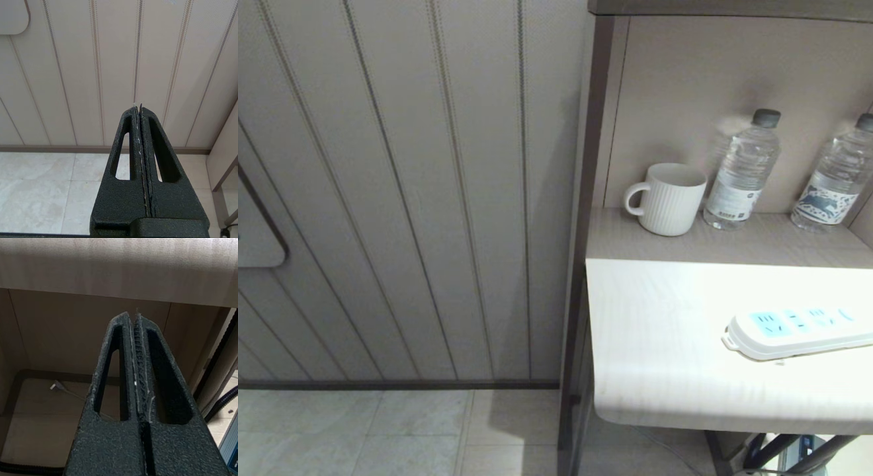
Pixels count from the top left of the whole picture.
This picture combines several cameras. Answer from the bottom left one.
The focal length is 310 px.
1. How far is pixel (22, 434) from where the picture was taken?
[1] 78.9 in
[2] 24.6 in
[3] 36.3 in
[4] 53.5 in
3
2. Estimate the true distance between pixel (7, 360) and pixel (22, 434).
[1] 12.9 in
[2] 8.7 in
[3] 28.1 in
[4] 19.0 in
2
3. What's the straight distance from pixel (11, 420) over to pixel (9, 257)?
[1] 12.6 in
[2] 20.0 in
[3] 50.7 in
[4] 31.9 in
4
